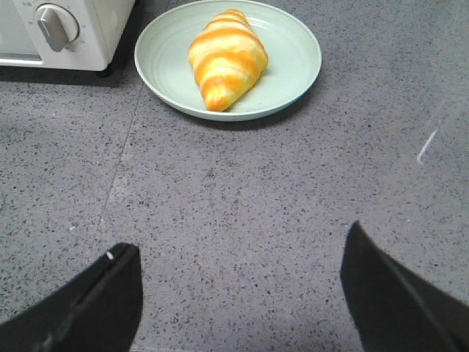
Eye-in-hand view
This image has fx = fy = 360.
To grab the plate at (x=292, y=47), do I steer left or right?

Going by the photo, right.

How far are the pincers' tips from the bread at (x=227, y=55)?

It measures 27.6 cm.

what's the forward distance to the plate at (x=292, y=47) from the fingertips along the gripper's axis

Around 34.1 cm to go.

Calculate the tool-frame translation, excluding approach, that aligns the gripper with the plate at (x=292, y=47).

You'd move 6.3 cm to the right and 5.4 cm up.

